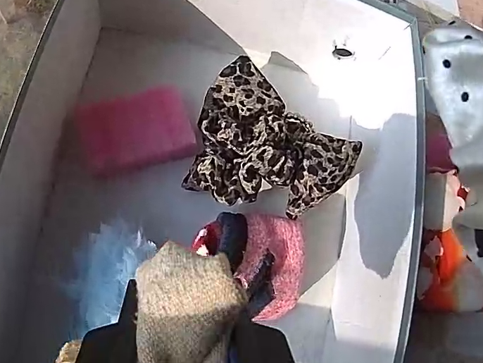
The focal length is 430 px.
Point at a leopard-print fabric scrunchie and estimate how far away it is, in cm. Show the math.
Position in the image: (256, 141)
Edge pixels: (201, 111), (319, 201)
Apparent size = √((319 - 201)² + (201 - 111)²) = 148 px
Physical size ≈ 9.4 cm
Distance from the camera = focal length · physical size / apparent size = 430 · 9.4 / 148 = 27.3 cm
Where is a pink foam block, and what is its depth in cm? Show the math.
Position in the image: (135, 132)
Edge pixels: (80, 145), (187, 117)
Apparent size = √((187 - 80)² + (145 - 117)²) = 111 px
Physical size ≈ 7.0 cm
Distance from the camera = focal length · physical size / apparent size = 430 · 7.0 / 111 = 27.1 cm
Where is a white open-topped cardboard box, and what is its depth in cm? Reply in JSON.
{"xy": [143, 14], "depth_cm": 28.9}
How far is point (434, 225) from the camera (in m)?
0.23
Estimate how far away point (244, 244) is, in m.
0.24
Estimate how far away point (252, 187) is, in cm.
25.0
